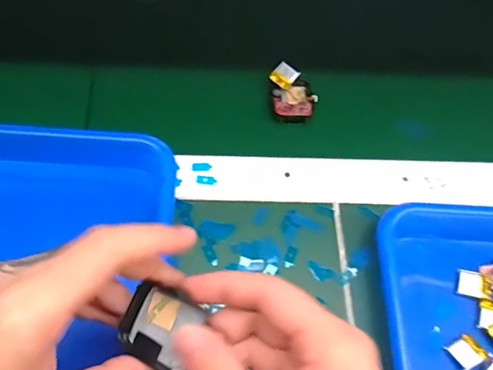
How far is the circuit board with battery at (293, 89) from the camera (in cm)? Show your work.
Edge pixels: (284, 62), (284, 122)
Physical size ≈ 5.4 cm
Size in pixels = 122 − 62 = 60 px
Focal length ≈ 470 px
Distance = focal length × physical size ÷ size in pixels = 470 × 5.4 ÷ 60 = 42.3 cm
